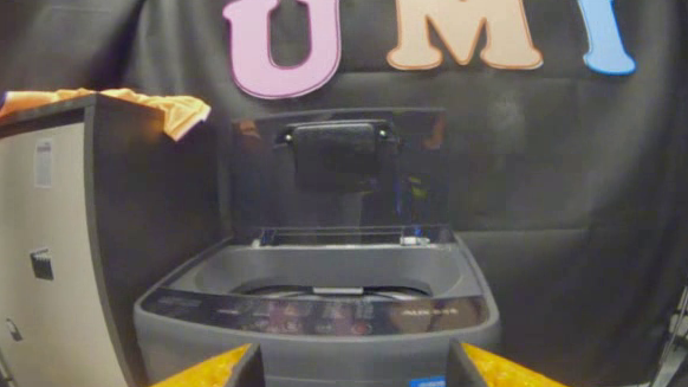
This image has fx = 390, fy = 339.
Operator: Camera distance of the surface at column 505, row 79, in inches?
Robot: 27.6 inches.
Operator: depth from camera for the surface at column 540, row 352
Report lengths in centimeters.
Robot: 74.3 centimeters.
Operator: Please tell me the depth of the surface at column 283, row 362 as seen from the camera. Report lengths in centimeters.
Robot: 30.1 centimeters.
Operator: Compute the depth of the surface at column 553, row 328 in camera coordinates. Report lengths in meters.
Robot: 0.734 meters.
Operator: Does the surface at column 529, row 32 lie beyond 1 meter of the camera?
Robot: No.
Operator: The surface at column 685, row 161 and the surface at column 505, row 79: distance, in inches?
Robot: 20.1 inches.
